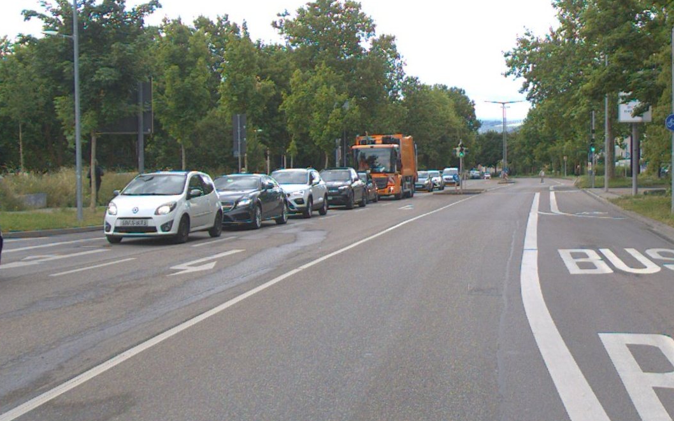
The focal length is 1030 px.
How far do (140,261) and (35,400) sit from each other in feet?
32.8

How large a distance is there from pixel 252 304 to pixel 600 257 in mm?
7000

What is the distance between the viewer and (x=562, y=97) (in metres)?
69.7

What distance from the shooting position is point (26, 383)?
7.27 meters

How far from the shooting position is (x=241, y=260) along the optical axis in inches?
647

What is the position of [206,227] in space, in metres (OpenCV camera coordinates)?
(-2.89, 0.35, 23.29)

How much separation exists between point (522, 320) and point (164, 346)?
3463 millimetres

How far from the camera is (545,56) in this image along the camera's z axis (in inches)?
2931

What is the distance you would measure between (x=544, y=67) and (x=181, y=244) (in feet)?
193

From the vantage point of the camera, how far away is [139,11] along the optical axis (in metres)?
31.6

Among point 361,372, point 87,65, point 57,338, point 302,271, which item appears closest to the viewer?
point 361,372

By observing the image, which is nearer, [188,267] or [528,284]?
[528,284]

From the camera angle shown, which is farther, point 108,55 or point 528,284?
point 108,55

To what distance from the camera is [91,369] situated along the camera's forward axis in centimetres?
771

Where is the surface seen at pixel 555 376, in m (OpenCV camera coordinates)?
(1.58, 1.14, 7.38)

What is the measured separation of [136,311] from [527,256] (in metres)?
7.81

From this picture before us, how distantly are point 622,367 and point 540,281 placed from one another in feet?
18.2

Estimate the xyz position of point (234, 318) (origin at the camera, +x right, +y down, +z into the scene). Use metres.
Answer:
(-1.01, 1.01, 10.29)

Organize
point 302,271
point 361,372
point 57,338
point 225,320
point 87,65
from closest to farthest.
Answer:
1. point 361,372
2. point 57,338
3. point 225,320
4. point 302,271
5. point 87,65

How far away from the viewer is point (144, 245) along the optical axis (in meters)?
20.2

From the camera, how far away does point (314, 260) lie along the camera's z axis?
53.1ft

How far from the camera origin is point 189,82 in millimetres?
38088
